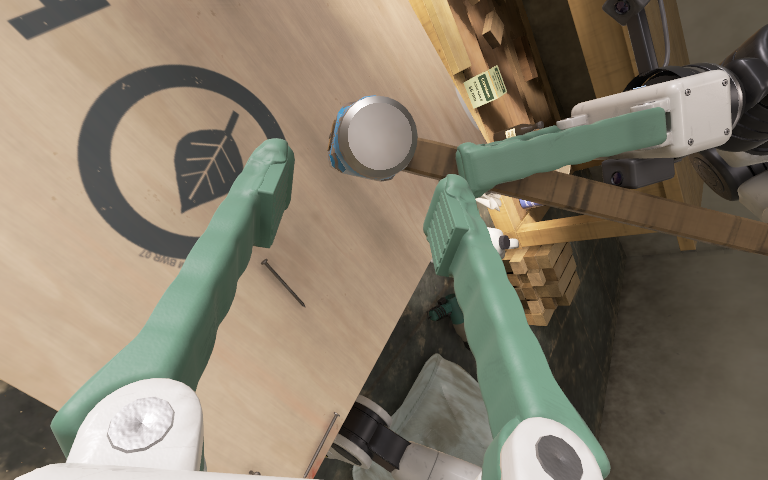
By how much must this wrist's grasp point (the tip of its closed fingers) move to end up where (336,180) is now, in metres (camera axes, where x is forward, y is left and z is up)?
(0.254, 0.044, 0.045)

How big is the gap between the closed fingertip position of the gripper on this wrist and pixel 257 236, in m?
0.054

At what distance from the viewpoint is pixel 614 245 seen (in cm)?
343.1

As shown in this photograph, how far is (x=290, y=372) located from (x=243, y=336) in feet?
0.198

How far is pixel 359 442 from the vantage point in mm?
628

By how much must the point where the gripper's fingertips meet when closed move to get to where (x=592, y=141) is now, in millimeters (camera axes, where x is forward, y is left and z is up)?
(58, -137, 38)

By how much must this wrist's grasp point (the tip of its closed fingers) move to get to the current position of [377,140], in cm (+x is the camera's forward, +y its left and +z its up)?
(1.6, -0.6, 2.8)

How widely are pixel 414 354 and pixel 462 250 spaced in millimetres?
1433

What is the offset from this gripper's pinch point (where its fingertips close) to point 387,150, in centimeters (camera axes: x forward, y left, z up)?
(1.8, -1.1, 2.3)

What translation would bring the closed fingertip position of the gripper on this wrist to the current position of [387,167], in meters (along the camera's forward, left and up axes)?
(0.020, -0.011, 0.015)

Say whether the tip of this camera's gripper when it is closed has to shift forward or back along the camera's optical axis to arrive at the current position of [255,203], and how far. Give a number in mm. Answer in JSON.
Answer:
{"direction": "back", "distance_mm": 43}

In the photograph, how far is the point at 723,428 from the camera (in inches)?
91.72

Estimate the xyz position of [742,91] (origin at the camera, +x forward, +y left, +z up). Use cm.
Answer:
(26.4, -24.9, 10.3)

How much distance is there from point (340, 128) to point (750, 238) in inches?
13.12

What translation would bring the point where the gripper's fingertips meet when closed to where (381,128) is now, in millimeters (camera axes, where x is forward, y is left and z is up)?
(15, -8, 34)

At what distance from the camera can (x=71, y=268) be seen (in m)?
0.262

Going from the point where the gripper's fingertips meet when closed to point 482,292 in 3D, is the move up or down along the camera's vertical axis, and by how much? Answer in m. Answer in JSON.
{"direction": "down", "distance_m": 0.039}

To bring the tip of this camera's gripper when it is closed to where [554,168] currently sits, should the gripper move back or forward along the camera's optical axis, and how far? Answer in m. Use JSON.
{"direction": "forward", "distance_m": 0.060}

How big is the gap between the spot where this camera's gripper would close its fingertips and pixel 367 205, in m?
0.283

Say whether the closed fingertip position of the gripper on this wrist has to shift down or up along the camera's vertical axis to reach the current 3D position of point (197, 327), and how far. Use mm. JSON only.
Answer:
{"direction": "down", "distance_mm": 42}
